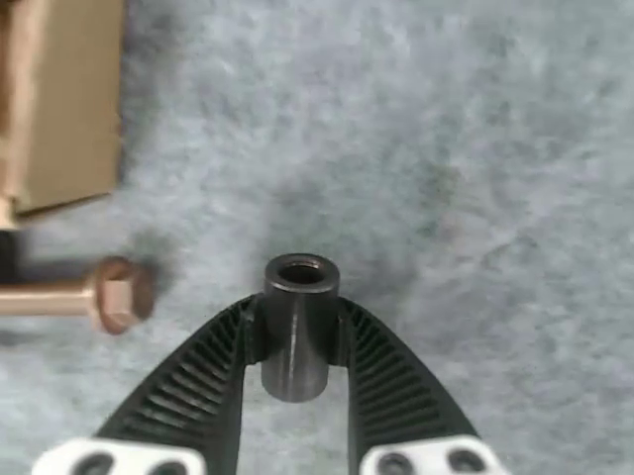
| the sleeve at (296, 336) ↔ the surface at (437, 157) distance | 2.3 inches. |
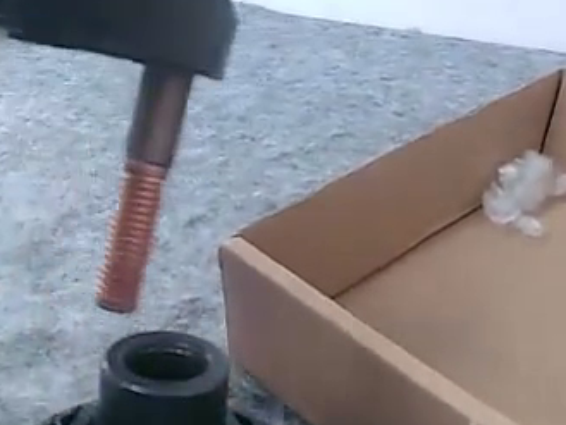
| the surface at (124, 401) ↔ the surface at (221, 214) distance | 6.7 inches. |
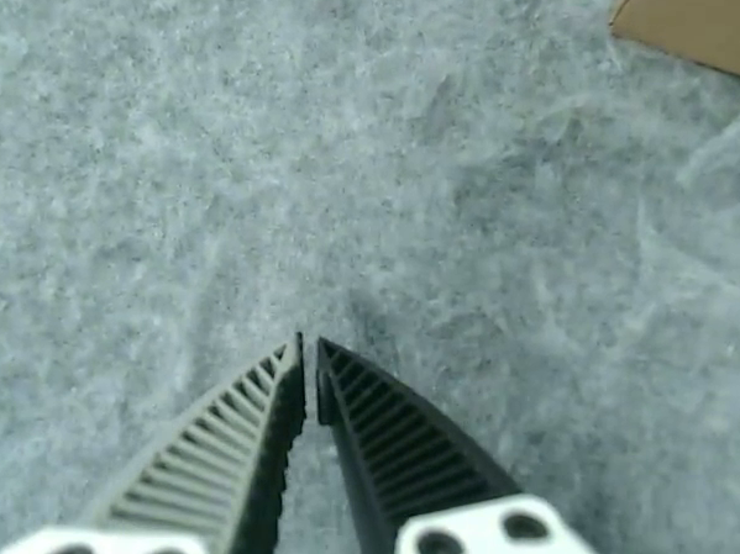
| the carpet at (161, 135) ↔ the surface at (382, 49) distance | 2.8 inches. |
